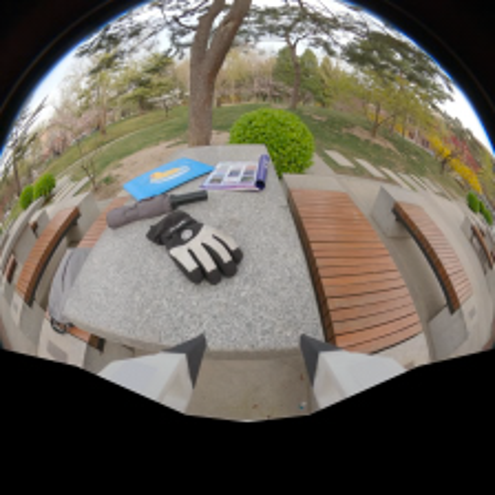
How much is the distance from the glove near (202, 250) to the magazine near (228, 175)? -> ~44.2 cm
Tell me how wide the glove near (202, 250) is. -> ~10.2 cm
Which lies at the greater depth: the glove near (202, 250) or the blue booklet near (169, 175)? -> the blue booklet
